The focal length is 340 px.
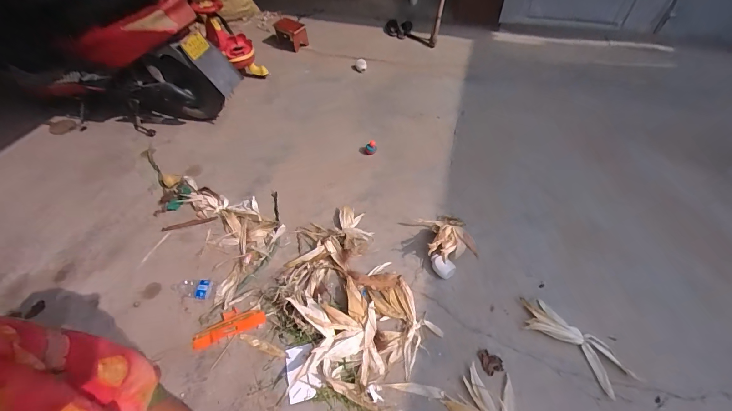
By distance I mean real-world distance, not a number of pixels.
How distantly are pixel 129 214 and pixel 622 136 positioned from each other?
2.58 metres

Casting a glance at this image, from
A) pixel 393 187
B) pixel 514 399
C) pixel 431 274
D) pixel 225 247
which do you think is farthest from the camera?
pixel 393 187

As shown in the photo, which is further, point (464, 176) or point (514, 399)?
point (464, 176)

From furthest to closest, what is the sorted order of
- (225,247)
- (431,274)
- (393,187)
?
(393,187) > (225,247) > (431,274)

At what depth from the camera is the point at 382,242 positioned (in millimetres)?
1630

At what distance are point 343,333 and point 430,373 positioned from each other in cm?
35.2

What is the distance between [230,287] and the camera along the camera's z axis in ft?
4.98

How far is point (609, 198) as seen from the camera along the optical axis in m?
1.72

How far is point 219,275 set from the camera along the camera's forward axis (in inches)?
61.14

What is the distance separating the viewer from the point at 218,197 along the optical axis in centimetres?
183.6

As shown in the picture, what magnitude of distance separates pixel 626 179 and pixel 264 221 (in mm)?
1830

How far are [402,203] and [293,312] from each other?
0.77 m

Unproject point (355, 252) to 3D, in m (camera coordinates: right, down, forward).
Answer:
(-0.051, 0.221, 1.606)

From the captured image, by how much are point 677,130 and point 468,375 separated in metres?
1.53

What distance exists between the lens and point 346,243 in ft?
5.31

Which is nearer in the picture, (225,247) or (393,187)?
(225,247)

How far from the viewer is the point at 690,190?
5.441ft

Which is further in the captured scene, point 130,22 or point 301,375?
point 130,22

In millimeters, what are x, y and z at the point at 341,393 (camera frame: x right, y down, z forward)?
(-88, 668, 1204)

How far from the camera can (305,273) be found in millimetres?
1489

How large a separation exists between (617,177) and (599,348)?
2.865ft

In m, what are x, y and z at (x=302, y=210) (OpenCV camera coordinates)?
(-0.330, 0.025, 1.774)

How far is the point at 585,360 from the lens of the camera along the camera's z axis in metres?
1.29
